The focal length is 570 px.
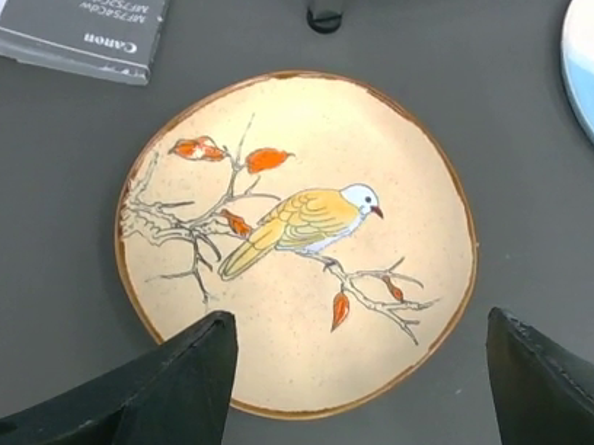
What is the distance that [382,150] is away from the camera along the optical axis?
1.152ft

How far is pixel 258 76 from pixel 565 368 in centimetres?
28.7

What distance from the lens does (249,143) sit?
1.153ft

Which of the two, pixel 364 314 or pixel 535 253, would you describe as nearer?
pixel 364 314

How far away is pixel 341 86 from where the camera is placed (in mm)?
353

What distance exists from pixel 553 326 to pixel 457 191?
10.7 cm

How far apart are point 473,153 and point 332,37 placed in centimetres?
12.4

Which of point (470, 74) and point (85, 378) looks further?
point (470, 74)

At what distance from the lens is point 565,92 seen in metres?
0.393

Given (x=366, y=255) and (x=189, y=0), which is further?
(x=189, y=0)

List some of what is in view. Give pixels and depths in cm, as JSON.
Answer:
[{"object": "bird-painted plate", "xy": [297, 243], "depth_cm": 33.7}]

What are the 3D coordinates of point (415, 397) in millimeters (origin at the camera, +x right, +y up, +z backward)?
(70, -103, -324)

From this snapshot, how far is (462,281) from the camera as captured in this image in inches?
12.82

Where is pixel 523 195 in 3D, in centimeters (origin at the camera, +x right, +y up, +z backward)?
(15.1, 1.8, -36.7)

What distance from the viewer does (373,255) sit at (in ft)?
1.105

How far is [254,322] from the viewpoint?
1.053 feet

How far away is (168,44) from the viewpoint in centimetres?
37.8

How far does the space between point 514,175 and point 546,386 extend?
0.301m
